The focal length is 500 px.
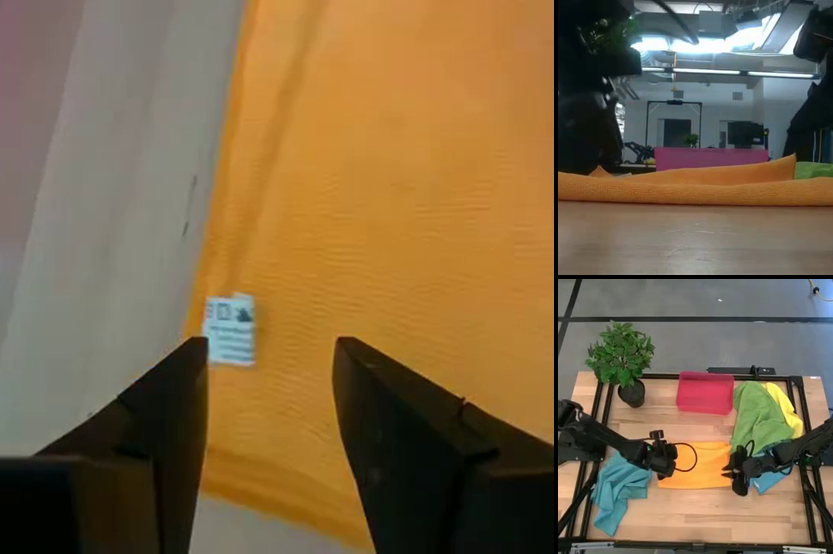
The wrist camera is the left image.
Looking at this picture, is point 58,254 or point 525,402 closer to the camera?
point 525,402

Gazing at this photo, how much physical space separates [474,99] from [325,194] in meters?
0.050

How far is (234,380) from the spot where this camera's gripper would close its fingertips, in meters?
0.053

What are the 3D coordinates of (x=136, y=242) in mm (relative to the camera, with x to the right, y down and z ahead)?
(-52, -13, 180)

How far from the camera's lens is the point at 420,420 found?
0.070 meters

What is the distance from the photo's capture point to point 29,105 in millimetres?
208

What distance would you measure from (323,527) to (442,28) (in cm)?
15.3

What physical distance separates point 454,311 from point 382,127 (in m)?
0.060

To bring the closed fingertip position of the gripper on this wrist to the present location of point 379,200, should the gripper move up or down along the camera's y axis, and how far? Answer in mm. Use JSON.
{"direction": "up", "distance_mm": 43}

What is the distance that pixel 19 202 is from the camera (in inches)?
7.93

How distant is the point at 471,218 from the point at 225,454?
0.102 meters

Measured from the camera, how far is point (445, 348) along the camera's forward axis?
14.2 cm

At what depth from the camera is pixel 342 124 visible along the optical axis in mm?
162

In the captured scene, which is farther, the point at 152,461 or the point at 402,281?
the point at 402,281

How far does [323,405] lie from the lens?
150 millimetres

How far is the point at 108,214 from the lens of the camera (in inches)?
7.32

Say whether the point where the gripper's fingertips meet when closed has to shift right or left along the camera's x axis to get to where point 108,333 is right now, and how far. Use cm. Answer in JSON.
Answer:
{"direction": "left", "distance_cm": 6.0}

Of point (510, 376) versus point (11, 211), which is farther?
point (11, 211)

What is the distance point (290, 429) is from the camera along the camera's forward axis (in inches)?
5.98

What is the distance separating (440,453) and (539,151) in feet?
0.357

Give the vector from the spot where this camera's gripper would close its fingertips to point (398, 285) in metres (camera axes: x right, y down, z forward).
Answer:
(0.036, -0.018, 0.039)

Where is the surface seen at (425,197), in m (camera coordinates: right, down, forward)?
(0.043, -0.023, 0.151)

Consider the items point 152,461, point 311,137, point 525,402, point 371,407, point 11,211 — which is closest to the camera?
point 152,461

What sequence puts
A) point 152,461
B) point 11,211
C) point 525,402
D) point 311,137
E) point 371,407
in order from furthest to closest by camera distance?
point 11,211
point 311,137
point 525,402
point 371,407
point 152,461

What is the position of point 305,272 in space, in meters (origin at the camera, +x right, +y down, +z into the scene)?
(0.008, -0.001, 0.158)

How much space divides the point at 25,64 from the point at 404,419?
0.224 m

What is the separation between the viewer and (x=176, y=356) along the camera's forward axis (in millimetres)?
95
